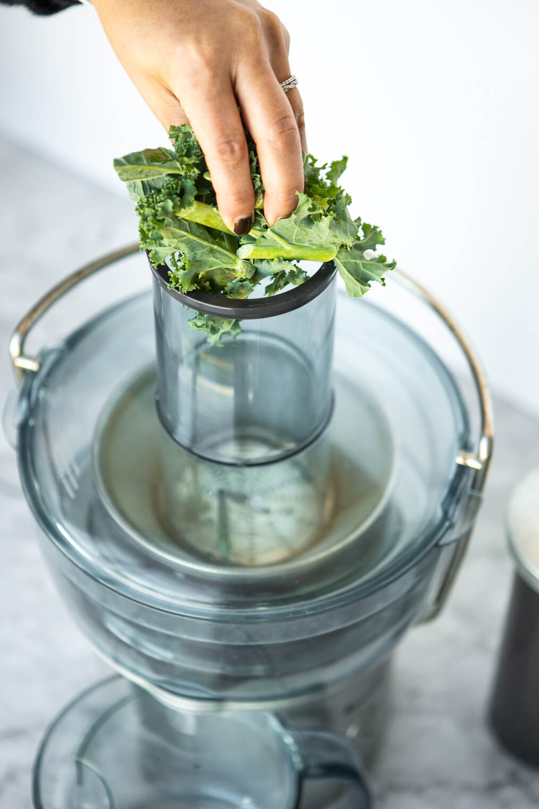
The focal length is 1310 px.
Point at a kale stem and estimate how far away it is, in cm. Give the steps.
Location: (287, 252)
Opposite edges: (236, 250), (336, 253)
Size in pixels = √((336 − 236)² + (253 − 250)²) = 100 px
True size ≈ 4.0 cm
Depth = focal length × true size ÷ size in pixels = 1310 × 4.0 ÷ 100 = 52.4 cm
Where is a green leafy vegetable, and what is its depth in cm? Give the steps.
Location: (255, 253)
Opposite edges: (131, 197), (393, 265)
Size in pixels = √((393 − 131)² + (265 − 197)²) = 271 px
True size ≈ 10.8 cm
Depth = focal length × true size ÷ size in pixels = 1310 × 10.8 ÷ 271 = 52.2 cm
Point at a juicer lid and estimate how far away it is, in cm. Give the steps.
Location: (264, 589)
Opposite edges: (21, 467), (487, 460)
Size in pixels = √((487 − 21)² + (467 − 460)²) = 466 px
True size ≈ 23.0 cm
Depth = focal length × true size ÷ size in pixels = 1310 × 23.0 ÷ 466 = 64.7 cm
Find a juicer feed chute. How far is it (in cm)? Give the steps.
Location: (247, 421)
Opposite edges: (242, 562), (249, 300)
Size in pixels = √((249 − 242)² + (562 − 300)²) = 262 px
True size ≈ 11.8 cm
Depth = focal length × true size ÷ size in pixels = 1310 × 11.8 ÷ 262 = 59.0 cm
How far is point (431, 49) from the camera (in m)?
0.779
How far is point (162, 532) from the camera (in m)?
0.617
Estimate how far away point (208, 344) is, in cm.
56.1
